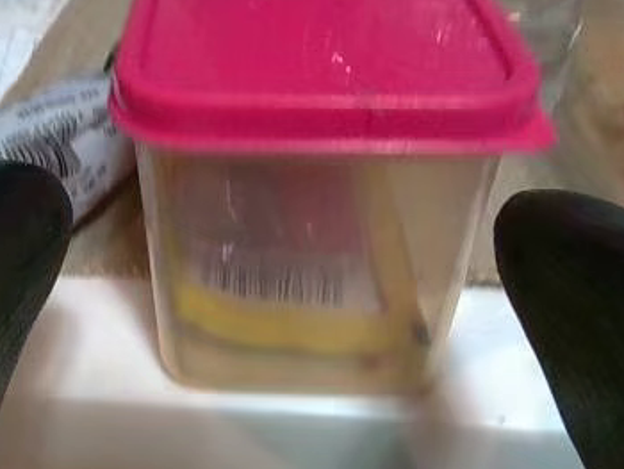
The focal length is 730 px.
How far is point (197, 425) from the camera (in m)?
0.142
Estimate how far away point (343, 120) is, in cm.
10.5
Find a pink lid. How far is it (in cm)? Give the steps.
Position in the image: (325, 66)
Edges: (125, 30), (514, 30)
Size in pixels = 514 - 125 = 389 px
Physical size ≈ 6.5 cm
Distance = focal length × physical size / size in pixels = 730 × 6.5 / 389 = 12.2 cm
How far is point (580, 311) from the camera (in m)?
0.081
